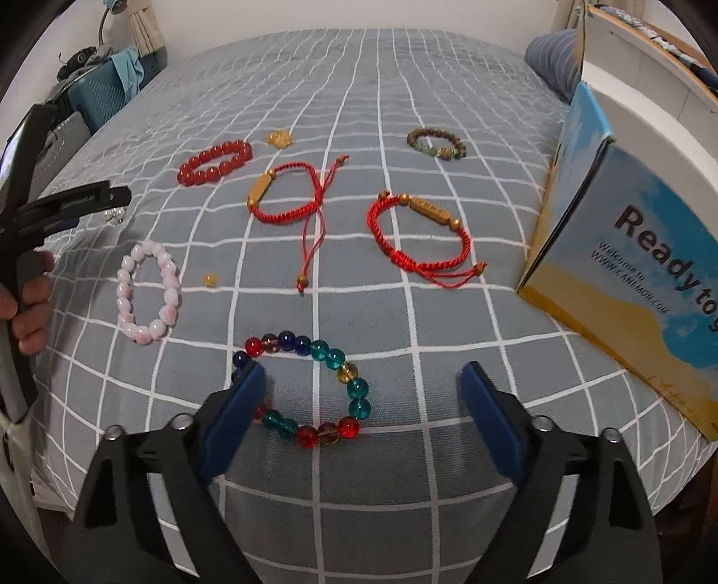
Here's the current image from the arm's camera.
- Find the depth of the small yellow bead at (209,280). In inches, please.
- Approximately 6.1 inches.
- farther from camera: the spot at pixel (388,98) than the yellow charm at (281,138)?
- Yes.
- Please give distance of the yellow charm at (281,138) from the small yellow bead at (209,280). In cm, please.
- Approximately 17.5 centimeters.
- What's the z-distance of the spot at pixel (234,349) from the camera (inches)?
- Approximately 5.2 inches.
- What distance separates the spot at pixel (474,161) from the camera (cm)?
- Approximately 22.5 centimeters.
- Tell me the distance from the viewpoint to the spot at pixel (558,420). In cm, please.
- Approximately 10.6 centimeters.
